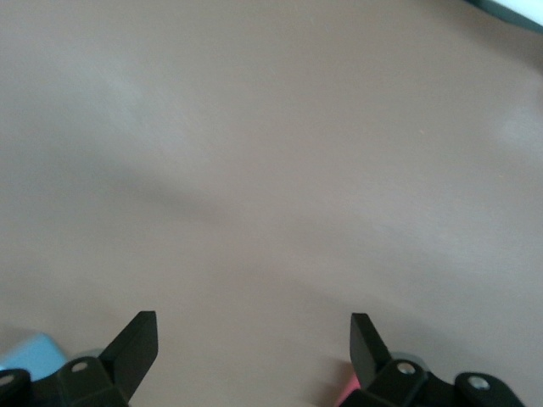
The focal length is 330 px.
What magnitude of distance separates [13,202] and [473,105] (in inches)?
19.60

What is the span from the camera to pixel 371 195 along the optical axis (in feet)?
1.16

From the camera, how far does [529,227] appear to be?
36.0cm

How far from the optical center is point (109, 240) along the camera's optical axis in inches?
13.83

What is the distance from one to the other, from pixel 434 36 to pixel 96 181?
0.39 meters

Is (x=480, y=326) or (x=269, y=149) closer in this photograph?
(x=269, y=149)

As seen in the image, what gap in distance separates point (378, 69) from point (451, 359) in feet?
1.09

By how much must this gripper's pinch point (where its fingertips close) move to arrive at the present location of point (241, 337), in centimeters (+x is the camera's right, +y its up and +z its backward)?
(-2.6, -8.3, -20.1)

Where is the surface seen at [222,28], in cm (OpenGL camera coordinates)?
(-5.3, 18.3, -33.4)

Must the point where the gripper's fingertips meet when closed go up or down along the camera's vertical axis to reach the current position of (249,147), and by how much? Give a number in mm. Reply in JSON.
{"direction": "up", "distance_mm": 124}

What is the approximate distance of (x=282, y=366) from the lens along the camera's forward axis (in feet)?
1.21

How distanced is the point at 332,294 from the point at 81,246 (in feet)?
0.91

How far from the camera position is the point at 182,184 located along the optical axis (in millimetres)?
348

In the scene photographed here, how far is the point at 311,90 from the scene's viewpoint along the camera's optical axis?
342 millimetres

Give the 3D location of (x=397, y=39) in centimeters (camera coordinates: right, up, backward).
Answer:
(12.8, 17.4, -33.9)

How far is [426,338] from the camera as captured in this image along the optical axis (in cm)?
37.0

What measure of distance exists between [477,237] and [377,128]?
0.17 m

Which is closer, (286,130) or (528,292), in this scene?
(286,130)

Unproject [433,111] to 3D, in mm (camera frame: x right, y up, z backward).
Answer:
(168, 101, -346)

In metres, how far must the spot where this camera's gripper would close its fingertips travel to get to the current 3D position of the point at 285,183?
0.21

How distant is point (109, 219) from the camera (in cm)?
34.9

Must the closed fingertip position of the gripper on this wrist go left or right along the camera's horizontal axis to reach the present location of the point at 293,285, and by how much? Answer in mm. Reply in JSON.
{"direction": "right", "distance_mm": 32}

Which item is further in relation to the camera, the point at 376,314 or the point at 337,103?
the point at 376,314

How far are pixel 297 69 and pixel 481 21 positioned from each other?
0.20m

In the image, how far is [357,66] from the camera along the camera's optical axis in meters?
0.34
